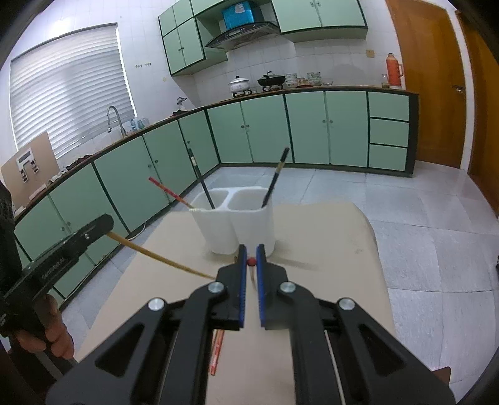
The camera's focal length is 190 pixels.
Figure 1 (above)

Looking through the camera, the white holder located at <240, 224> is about 33 centimeters away.
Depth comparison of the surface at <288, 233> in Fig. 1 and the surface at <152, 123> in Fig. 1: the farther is the surface at <152, 123> in Fig. 1.
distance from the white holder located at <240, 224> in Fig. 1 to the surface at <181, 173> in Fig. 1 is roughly 163 centimeters
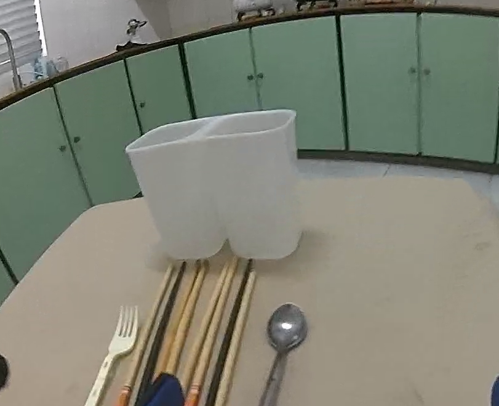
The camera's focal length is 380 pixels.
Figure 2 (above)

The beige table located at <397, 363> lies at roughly 21 centimeters from the camera.
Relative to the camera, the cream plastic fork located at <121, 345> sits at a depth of 28 centimeters.
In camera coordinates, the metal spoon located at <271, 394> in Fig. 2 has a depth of 21 centimeters.
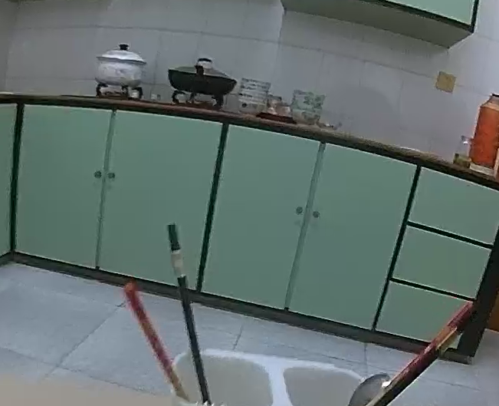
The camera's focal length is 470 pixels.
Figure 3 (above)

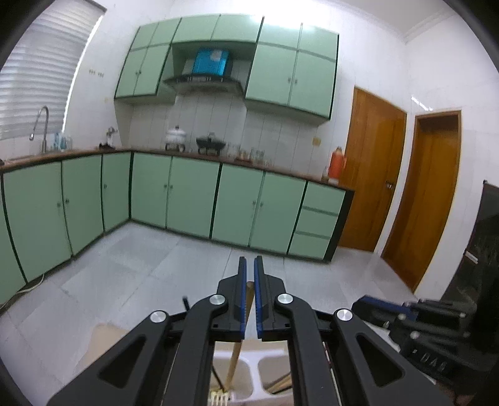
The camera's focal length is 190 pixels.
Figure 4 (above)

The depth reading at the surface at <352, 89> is 165 centimeters.
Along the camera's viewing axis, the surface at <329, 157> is 193 centimeters out.
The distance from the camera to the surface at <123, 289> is 93 centimeters.
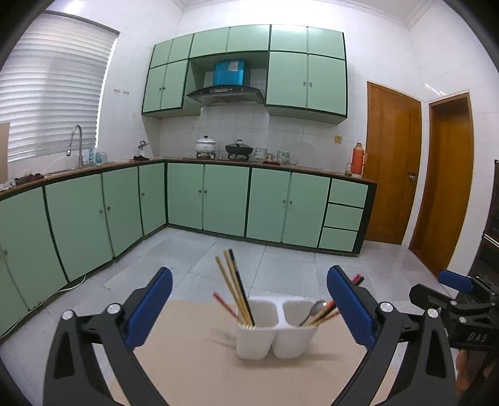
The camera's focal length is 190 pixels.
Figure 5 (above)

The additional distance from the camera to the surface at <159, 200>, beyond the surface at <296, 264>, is 30 centimeters.
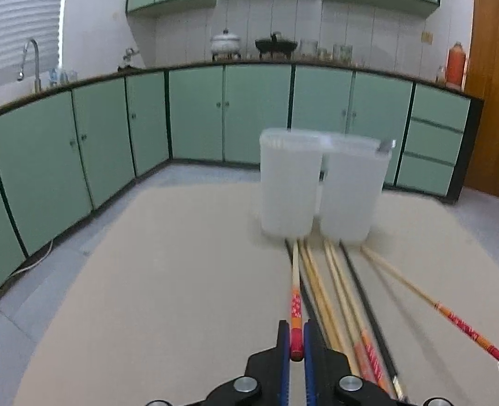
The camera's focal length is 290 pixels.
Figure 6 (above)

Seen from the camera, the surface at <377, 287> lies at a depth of 27 centimeters.
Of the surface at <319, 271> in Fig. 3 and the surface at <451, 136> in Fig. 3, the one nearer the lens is the surface at <319, 271> in Fig. 3.
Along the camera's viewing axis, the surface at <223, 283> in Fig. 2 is 33 centimeters out.
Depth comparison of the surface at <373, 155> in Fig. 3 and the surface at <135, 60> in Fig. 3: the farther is the surface at <135, 60> in Fig. 3.
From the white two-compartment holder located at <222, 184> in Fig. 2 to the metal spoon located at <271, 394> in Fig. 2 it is 18 centimeters.
